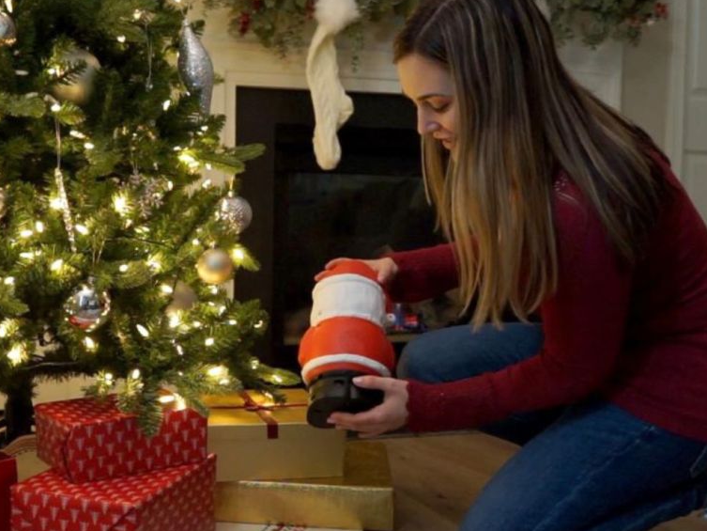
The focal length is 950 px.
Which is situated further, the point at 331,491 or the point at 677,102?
the point at 677,102

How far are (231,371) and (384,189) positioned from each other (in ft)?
4.59

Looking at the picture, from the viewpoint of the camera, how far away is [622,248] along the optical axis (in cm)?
116

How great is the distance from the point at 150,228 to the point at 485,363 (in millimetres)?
601

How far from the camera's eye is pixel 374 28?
107 inches

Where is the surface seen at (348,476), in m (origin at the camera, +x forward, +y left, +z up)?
(1.57, 0.01, -0.35)

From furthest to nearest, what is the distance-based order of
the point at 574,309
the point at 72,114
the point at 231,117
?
the point at 231,117 > the point at 72,114 > the point at 574,309

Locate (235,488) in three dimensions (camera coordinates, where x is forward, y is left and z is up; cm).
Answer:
(154, 19, -36)

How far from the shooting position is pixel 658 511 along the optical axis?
1.33 meters

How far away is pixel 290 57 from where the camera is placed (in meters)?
2.66

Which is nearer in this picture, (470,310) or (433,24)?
(433,24)

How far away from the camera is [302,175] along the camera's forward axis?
2.87 metres

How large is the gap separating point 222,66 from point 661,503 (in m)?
1.74

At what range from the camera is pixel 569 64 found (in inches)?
115

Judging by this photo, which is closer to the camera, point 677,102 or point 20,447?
point 20,447

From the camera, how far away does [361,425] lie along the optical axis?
1193 mm

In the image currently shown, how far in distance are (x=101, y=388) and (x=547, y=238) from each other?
2.41 ft

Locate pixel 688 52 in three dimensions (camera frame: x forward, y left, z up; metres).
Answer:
(3.10, -1.10, 0.70)

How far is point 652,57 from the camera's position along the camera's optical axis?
121 inches

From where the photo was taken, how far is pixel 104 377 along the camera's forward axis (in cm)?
150

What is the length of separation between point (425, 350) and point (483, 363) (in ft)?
0.37

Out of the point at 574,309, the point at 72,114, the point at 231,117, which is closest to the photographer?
the point at 574,309

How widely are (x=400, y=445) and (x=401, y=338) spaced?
0.79 meters
